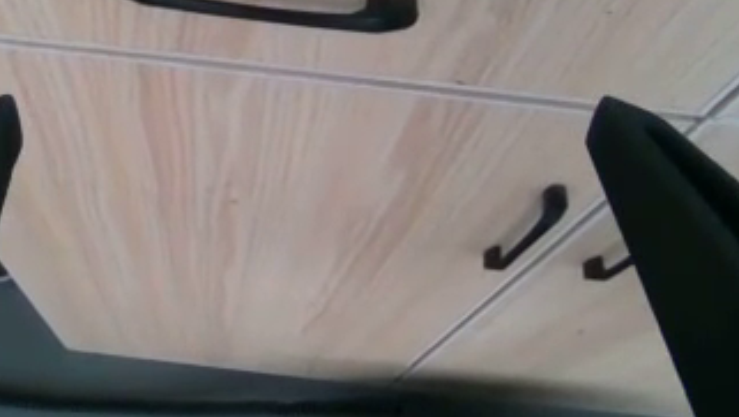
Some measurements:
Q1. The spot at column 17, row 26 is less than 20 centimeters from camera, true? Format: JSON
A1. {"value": false}

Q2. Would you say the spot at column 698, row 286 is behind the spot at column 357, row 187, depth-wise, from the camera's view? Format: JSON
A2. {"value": false}

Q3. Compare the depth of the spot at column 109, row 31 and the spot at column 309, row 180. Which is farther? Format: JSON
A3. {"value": "spot at column 309, row 180"}

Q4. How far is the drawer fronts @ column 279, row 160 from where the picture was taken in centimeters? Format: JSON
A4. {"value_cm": 42.5}

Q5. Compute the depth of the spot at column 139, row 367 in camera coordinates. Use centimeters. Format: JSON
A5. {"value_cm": 92.6}

